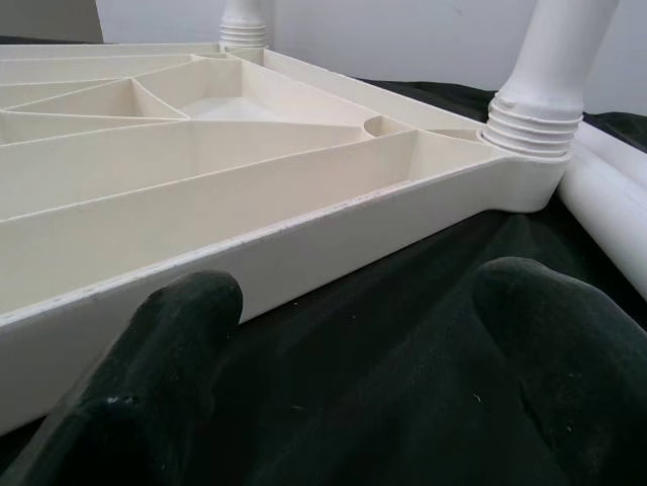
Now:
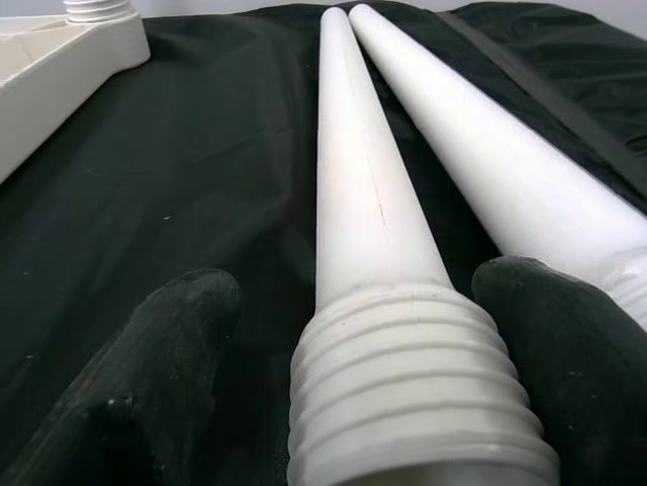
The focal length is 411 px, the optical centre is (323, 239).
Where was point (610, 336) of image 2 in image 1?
on the gripper
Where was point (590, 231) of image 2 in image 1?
out of view
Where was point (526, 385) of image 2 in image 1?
on the gripper
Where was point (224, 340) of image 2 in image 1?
on the gripper
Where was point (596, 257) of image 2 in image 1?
out of view
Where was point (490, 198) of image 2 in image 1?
out of view
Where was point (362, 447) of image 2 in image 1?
out of view
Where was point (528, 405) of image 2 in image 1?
on the gripper
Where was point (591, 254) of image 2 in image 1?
out of view
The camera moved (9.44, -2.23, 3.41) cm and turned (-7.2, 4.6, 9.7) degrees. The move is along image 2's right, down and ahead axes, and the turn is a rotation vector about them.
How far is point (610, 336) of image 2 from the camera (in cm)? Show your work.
Match in image 1: it moves with the camera, so can't triangulate
Estimated depth ≈ 6.1 cm
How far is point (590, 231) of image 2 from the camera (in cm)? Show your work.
Match in image 1: out of view, so can't triangulate
Estimated depth ≈ 11.5 cm
